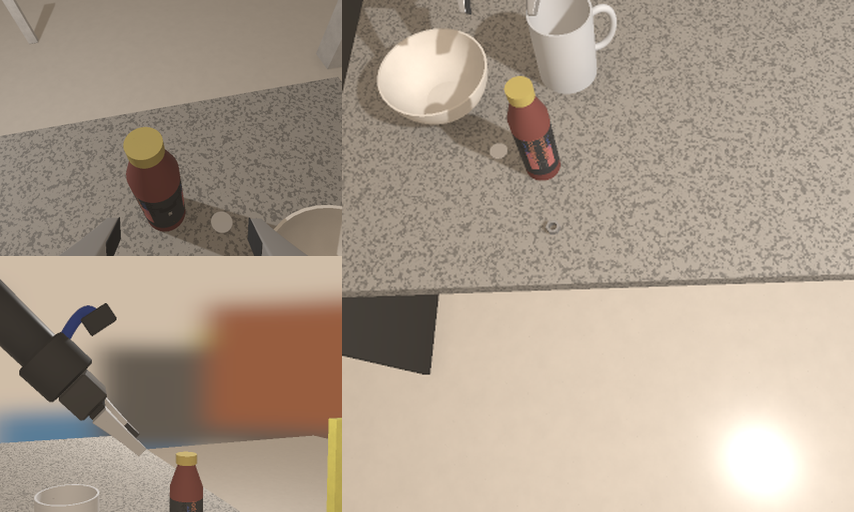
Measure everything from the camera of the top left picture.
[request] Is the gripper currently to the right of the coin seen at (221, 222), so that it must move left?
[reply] no
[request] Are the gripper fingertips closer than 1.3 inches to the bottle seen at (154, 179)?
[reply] no
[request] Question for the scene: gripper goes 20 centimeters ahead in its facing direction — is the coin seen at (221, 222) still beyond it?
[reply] no
